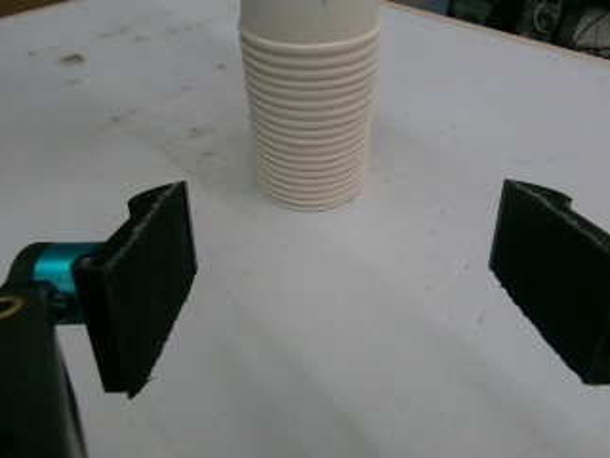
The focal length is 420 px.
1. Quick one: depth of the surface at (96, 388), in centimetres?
17.9 centimetres
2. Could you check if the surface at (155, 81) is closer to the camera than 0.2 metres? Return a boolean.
false
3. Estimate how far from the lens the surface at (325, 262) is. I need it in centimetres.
22.5 centimetres
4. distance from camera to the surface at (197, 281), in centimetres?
21.8 centimetres
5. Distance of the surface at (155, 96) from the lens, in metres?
0.361 metres
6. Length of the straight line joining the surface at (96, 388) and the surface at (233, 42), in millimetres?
374 millimetres
